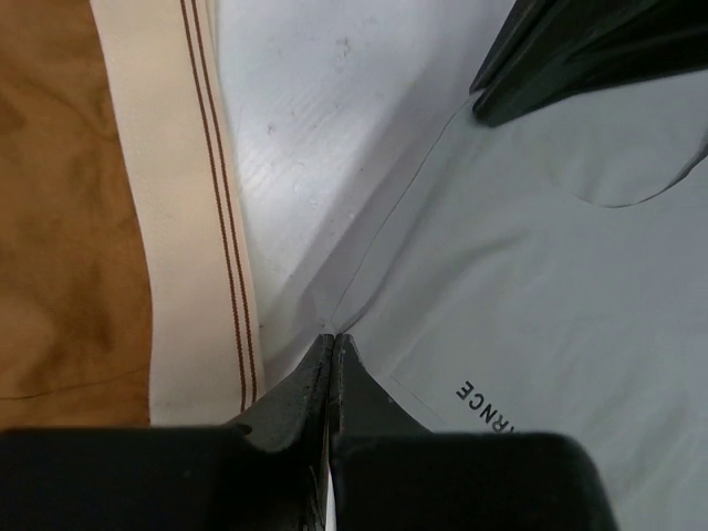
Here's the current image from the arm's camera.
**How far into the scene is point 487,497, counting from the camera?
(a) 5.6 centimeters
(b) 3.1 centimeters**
b

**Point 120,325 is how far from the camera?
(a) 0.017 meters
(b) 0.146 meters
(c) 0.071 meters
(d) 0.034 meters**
b

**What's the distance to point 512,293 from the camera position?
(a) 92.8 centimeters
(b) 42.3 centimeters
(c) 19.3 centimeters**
c

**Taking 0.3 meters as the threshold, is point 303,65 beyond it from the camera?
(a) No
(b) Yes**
a

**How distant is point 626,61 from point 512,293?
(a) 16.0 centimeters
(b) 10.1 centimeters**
b

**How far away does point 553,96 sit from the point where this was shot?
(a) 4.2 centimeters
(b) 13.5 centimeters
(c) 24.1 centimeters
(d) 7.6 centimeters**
b

